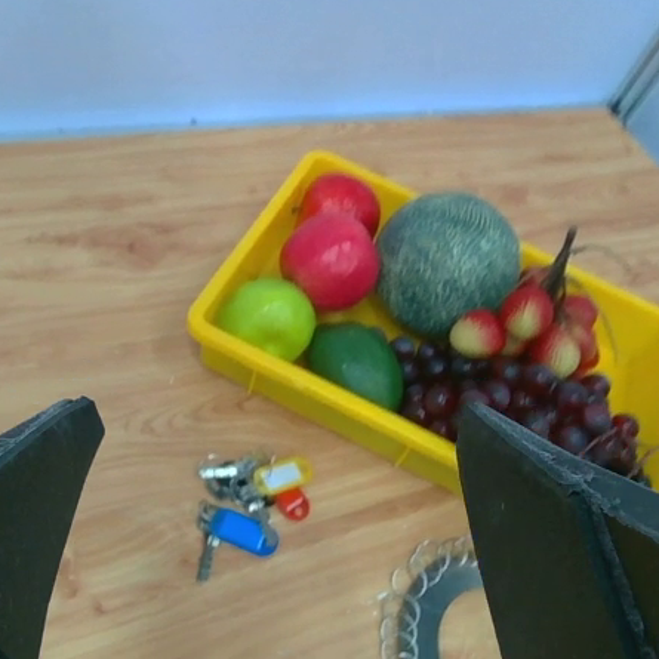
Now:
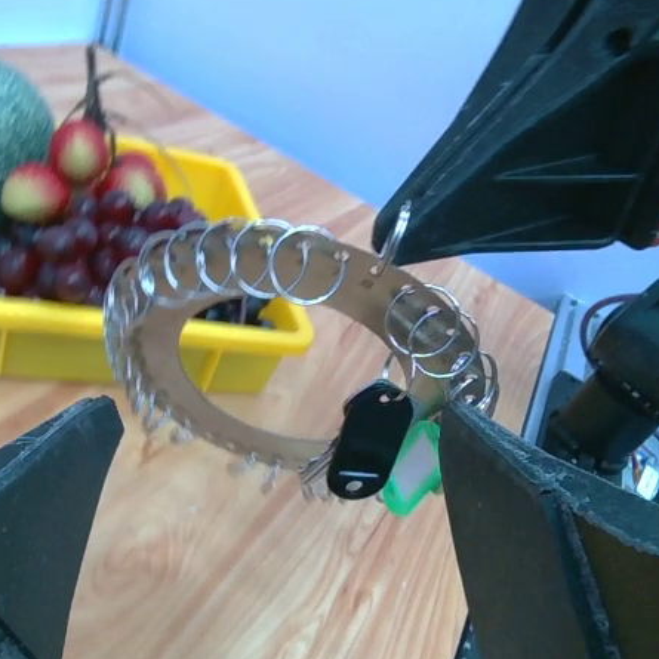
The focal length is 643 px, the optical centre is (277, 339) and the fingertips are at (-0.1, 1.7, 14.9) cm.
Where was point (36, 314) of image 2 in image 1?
[434, 448]
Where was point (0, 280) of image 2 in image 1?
[424, 404]
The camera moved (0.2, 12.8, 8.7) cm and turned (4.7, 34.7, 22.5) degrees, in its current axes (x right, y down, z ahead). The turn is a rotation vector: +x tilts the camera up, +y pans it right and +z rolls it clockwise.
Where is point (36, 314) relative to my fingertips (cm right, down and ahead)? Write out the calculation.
In image 1: (434, 448)
Lens distortion: small
Without the rotation = (434, 448) rotated by (-4.7, -34.7, -22.5) degrees = (84, 514)
Shift in y = 514 - 314 = 200 px
Pixels from centre = 514 - 339 = 175 px
Depth = (focal length * move down - pixels from centre * move ahead) / shift = (643 * 12.8 - 175 * 8.7) / 200 = (8230.4 - 1522.5) / 200 = 6707.9 / 200 = 33.5 cm
Right of the camera = (x - centre x) * depth / focal length = (36 - 277) * 33.5 / 643 = -12.6 cm
Down from the camera = (y - centre y) * depth / focal length = (314 - 339) * 33.5 / 643 = -1.3 cm
Offset = (right, down, depth) - fingertips = (-12.6, -1.3, 33.5) - (-0.1, 1.7, 14.9) = (-12.5, -3.0, 18.6) cm
Would closing now pinch that exact spot? no
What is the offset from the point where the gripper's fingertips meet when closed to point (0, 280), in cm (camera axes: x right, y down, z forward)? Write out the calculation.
In image 1: (424, 404)
Lens distortion: small
Without the rotation = (424, 404) rotated by (-4.7, -34.7, -22.5) degrees = (56, 477)
Shift in y = 477 - 280 = 197 px
Pixels from centre = 477 - 339 = 138 px
Depth = (focal length * move down - pixels from centre * move ahead) / shift = (643 * 12.8 - 138 * 8.7) / 197 = (8230.4 - 1200.6) / 197 = 7029.8 / 197 = 35.7 cm
Right of the camera = (x - centre x) * depth / focal length = (0 - 277) * 35.7 / 643 = -15.4 cm
Down from the camera = (y - centre y) * depth / focal length = (280 - 339) * 35.7 / 643 = -3.3 cm
Offset = (right, down, depth) - fingertips = (-15.4, -3.3, 35.7) - (-0.1, 1.7, 14.9) = (-15.3, -5.0, 20.8) cm
Would closing now pinch that exact spot? no
